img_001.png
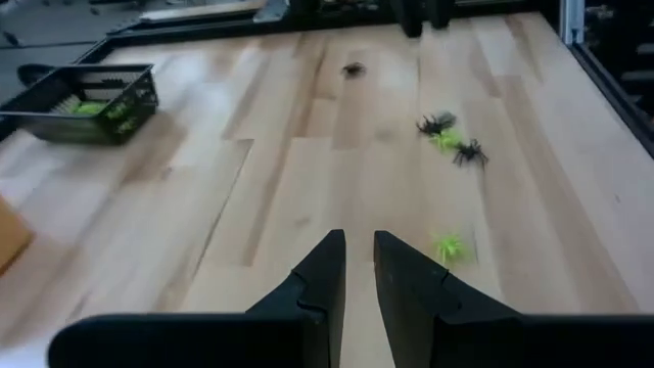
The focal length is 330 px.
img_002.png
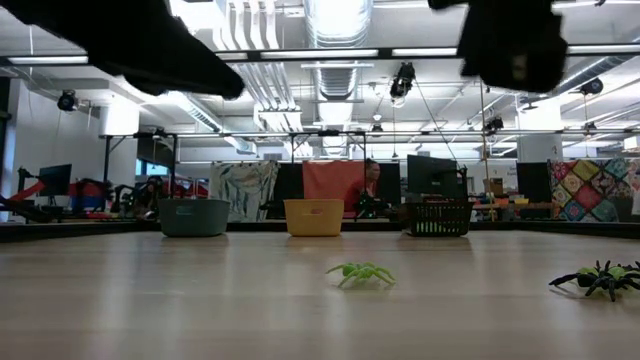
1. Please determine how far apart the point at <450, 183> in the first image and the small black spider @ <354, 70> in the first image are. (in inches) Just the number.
8.9
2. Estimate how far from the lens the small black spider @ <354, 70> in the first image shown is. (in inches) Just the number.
17.2
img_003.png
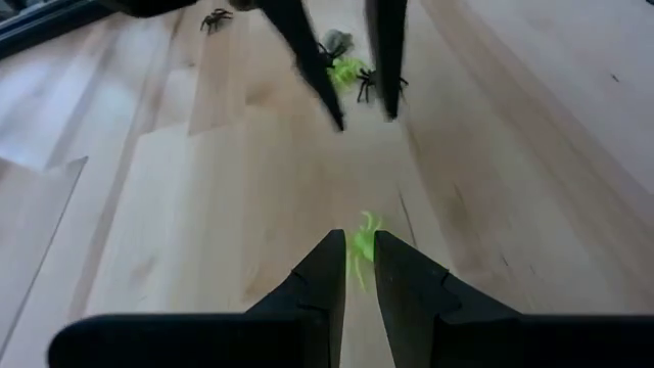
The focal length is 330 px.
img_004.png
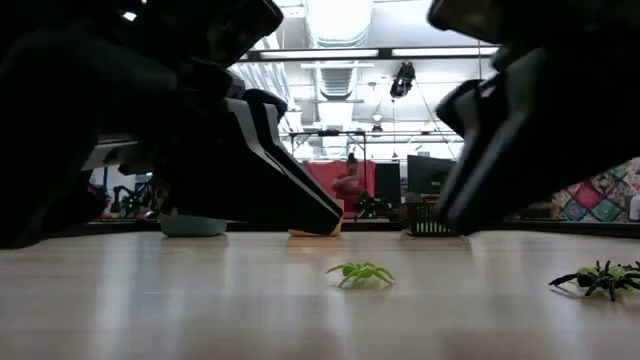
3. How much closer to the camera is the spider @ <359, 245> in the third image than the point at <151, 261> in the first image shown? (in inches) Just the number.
5.1
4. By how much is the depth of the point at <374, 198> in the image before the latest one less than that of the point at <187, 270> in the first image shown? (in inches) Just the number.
4.2
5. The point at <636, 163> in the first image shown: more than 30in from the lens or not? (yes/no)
no
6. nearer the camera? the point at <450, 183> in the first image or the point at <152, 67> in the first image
point at <450, 183> in the first image
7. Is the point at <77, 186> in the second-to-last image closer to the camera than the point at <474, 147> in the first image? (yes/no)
yes
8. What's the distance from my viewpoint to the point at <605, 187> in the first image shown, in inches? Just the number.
10.2
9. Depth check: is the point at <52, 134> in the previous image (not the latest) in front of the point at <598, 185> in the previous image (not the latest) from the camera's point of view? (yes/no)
no
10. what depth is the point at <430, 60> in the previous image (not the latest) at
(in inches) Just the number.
7.7
